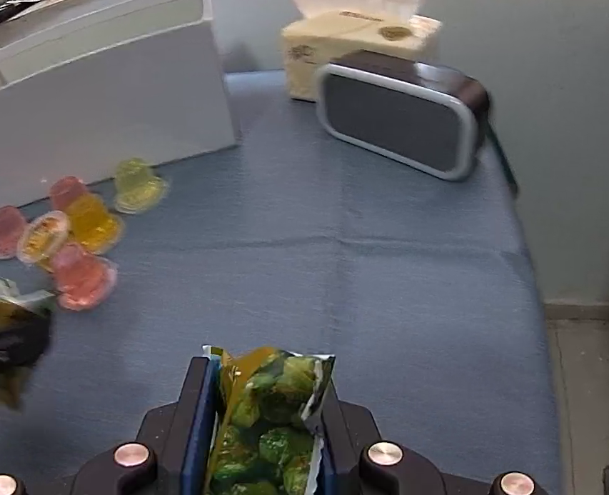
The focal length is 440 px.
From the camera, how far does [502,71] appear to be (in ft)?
1.770

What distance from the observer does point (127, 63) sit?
12.00 inches

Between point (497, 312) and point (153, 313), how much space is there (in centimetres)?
20.9

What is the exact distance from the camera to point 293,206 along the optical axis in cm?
31.9

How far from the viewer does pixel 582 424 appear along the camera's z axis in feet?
2.395

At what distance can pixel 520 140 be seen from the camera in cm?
61.0

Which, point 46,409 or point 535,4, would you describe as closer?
point 46,409

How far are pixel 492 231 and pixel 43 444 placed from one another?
314mm

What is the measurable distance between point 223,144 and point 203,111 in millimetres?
39

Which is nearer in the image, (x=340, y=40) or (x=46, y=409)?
(x=46, y=409)

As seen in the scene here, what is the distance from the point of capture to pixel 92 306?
10.56 inches

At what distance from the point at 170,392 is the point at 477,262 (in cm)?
20.1

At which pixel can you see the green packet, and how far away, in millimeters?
(255, 485), 82 millimeters

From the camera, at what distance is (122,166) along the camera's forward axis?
1.086 ft

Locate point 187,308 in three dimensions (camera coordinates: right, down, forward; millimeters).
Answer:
(-72, 37, 262)

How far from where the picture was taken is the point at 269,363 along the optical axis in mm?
95

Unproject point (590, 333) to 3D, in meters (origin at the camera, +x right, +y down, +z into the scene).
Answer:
(0.676, 0.194, 0.859)
